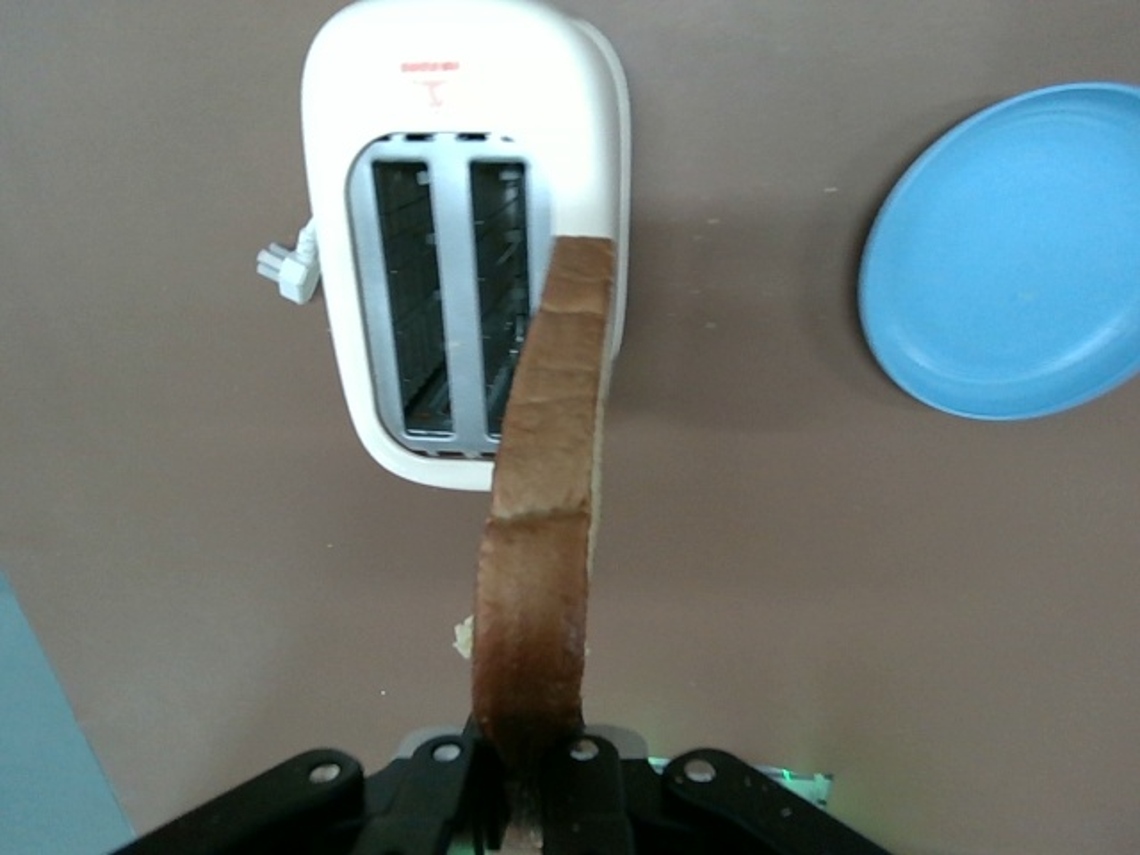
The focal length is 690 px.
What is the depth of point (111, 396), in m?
0.542
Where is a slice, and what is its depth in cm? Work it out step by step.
Position in the image: (545, 519)
Edges: (493, 499), (598, 507)
Size in the image = sqrt((598 - 493)^2 + (507 - 499)^2) = 105 px
Physical size ≈ 2.0 cm
Depth = focal length * physical size / size in the image = 690 * 2.0 / 105 = 13.1 cm
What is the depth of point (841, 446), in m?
0.499
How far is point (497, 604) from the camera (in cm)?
11.7
